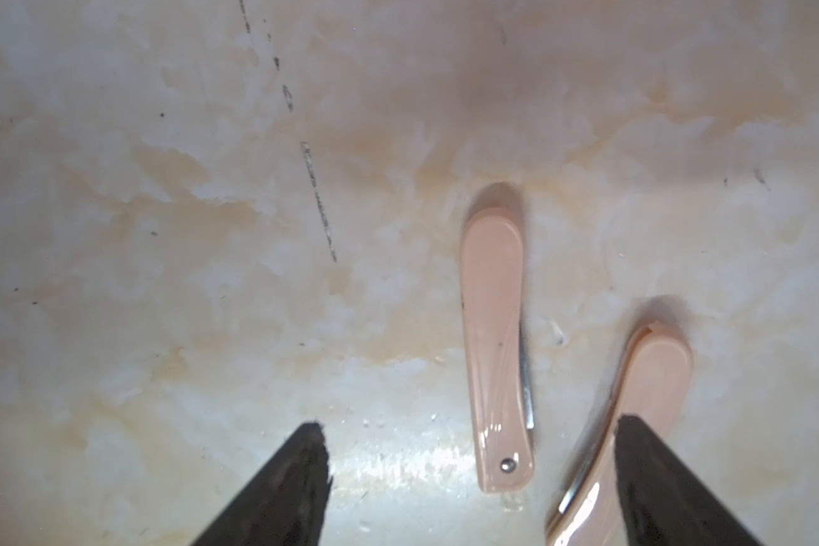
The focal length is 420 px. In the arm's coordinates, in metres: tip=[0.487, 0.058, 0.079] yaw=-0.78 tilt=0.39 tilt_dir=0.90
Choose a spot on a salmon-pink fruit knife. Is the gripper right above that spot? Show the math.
Salmon-pink fruit knife: at (492, 240)
Where the gripper would land: (472, 348)
Error right in the picture ≈ 0.007 m
Error up in the picture ≈ 0.040 m
Picture right, in the arm's axes = (cos(yaw), sin(yaw)) = (cos(-0.78), sin(-0.78)) = (0.711, -0.703)
Picture up, in the arm's axes = (-sin(yaw), cos(yaw)) = (0.703, 0.711)
Move = error right · picture right + error up · picture up = 0.007 · (0.711, -0.703) + 0.040 · (0.703, 0.711) = (0.033, 0.024) m
Target = tip + move = (0.487, 0.058) + (0.033, 0.024) = (0.520, 0.082) m
Distance to move = √(0.033² + 0.024²) = 0.041 m
Lined up (within 0.02 m)? 0.041 ≥ 0.02, so no
